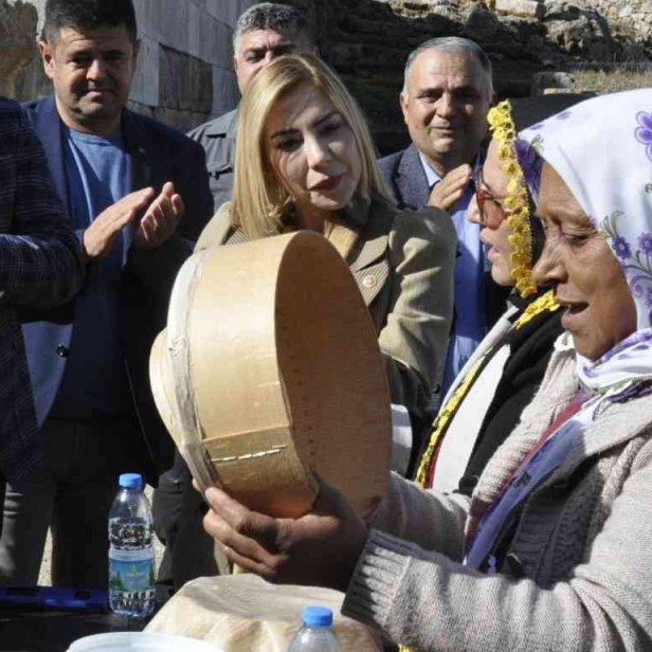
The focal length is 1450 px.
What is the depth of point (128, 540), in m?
2.729
